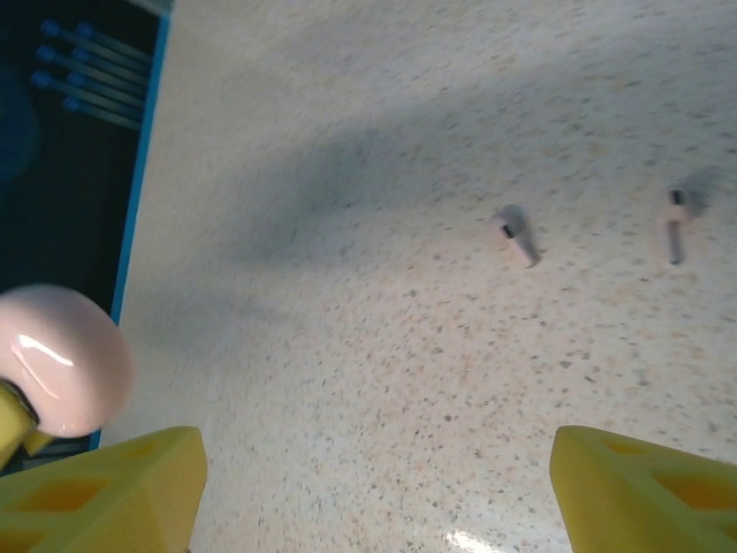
Question: Verify: the case at [55, 360] has smaller depth from the camera than the point at [37, 247].
Answer: Yes.

Question: Verify: the point at [176, 515] has smaller depth from the camera than the point at [440, 327].
Answer: Yes.

Question: Verify: the point at [173, 186] has smaller depth from the camera than the point at [426, 486].
Answer: No.

Question: Verify: the point at [349, 532] has smaller depth from the camera than the point at [692, 191].
Answer: No.

Question: Tell me how far it is between the case at [55, 360] and the point at [37, 247]. (Unit: cm) Leave out the unit.
Answer: 63.6

Question: how far between the point at [692, 191] and the point at [349, 532]
(Unit: cm) Leave out the unit.
Answer: 26.0

